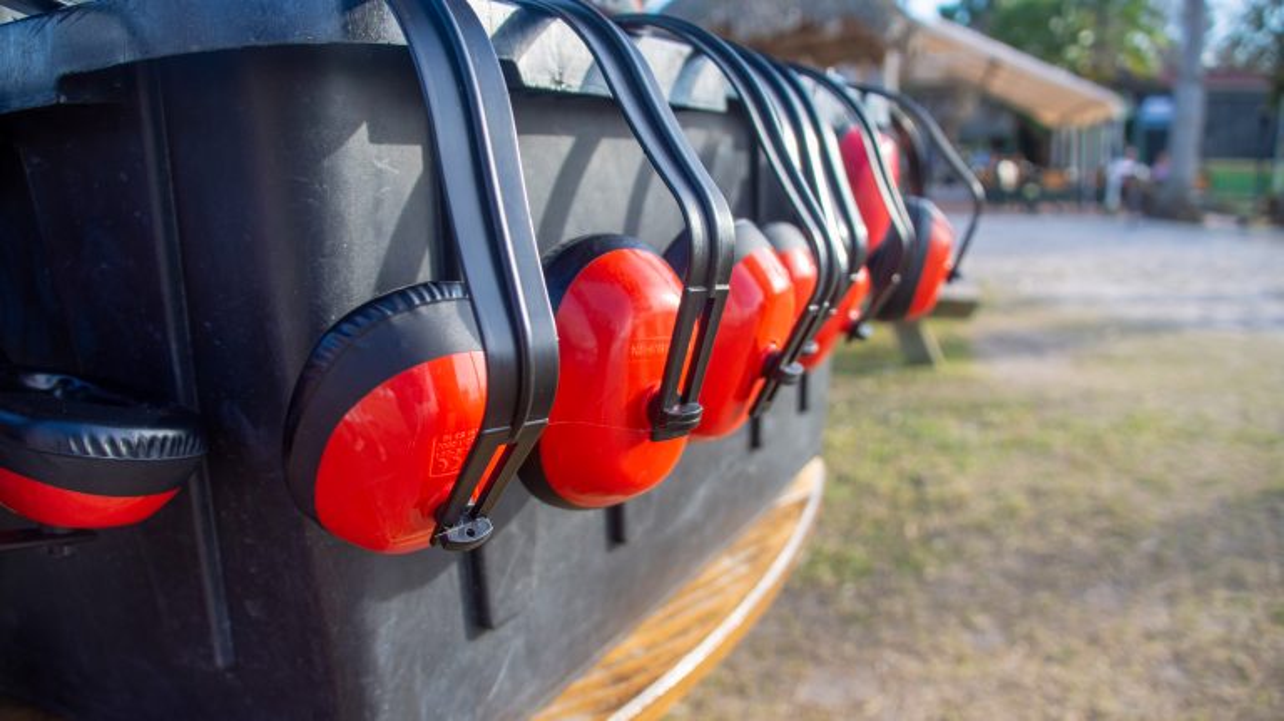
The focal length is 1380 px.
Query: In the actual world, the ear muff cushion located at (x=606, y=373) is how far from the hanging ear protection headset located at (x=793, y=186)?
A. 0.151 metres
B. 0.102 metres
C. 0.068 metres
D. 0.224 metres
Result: A
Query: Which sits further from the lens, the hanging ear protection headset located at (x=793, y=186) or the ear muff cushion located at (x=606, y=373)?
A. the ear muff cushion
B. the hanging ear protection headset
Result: B
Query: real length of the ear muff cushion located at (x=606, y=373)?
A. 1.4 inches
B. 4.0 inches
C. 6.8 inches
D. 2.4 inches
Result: B
